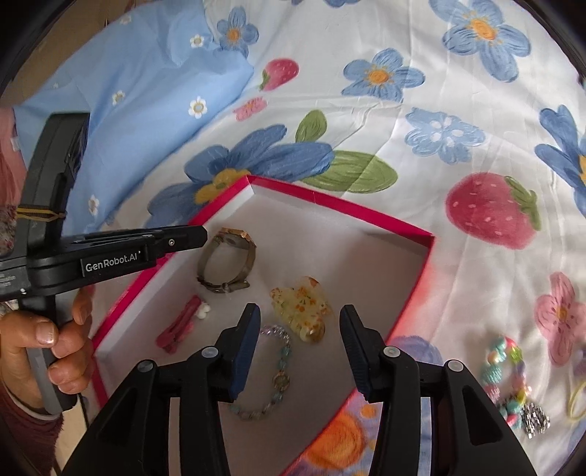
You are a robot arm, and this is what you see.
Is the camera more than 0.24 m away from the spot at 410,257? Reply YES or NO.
NO
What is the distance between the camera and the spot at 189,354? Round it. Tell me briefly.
0.15 m or so.
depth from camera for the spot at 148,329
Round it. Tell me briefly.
Somewhere near 0.18 m.
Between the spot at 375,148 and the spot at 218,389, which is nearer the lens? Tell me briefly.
the spot at 218,389
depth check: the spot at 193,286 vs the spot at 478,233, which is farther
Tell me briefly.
the spot at 193,286
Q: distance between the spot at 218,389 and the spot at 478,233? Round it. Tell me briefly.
Somewhere around 0.22 m.
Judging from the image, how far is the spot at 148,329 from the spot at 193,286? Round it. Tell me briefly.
~0.07 m
